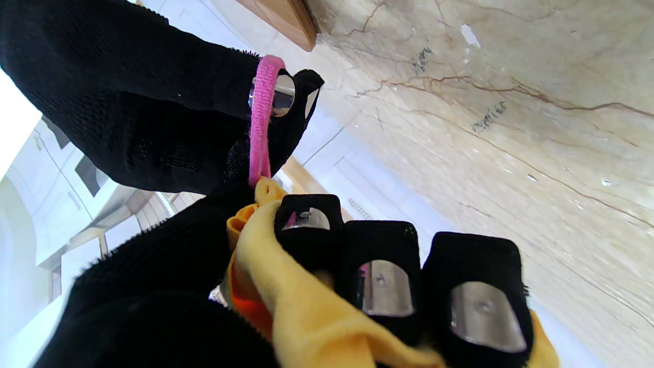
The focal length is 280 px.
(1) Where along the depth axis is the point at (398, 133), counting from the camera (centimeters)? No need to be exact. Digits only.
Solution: 32
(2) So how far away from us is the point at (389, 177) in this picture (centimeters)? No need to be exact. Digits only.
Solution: 53
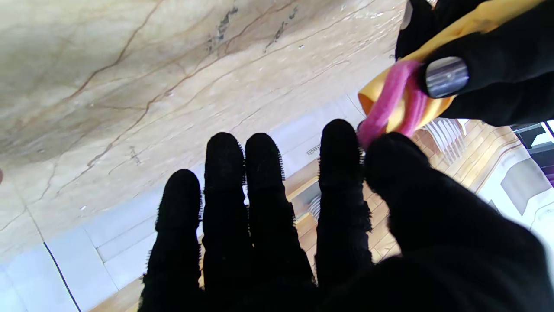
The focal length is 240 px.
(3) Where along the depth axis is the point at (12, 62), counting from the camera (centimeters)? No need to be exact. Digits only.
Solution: 9
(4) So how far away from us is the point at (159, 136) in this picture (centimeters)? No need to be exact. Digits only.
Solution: 23
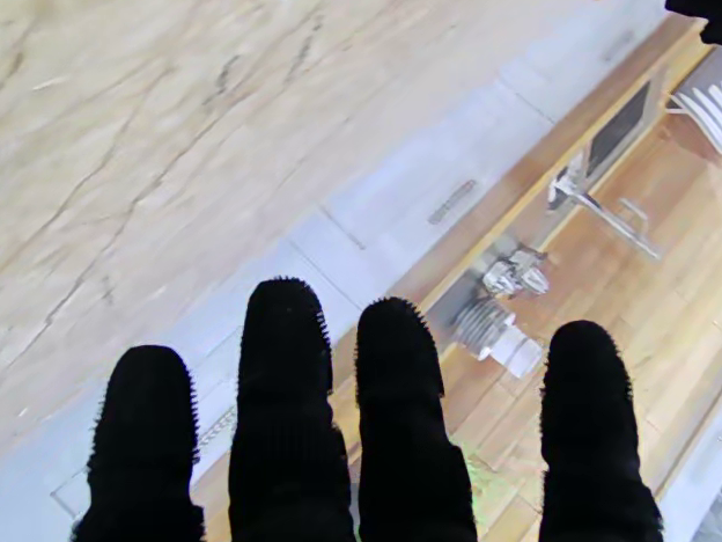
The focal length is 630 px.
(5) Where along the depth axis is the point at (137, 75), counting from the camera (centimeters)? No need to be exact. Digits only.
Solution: 22
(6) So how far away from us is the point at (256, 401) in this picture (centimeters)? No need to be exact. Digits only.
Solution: 12
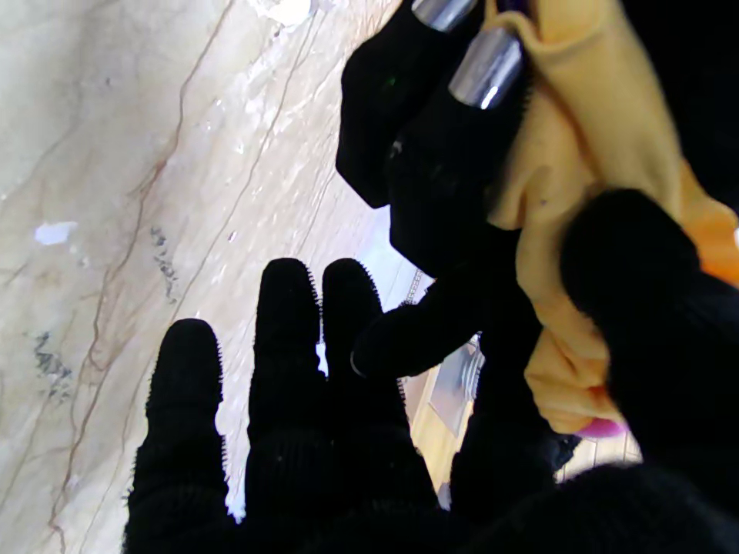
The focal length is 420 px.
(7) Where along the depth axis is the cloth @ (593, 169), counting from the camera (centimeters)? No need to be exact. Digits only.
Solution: 8
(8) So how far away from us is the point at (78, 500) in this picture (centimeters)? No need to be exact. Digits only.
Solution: 18
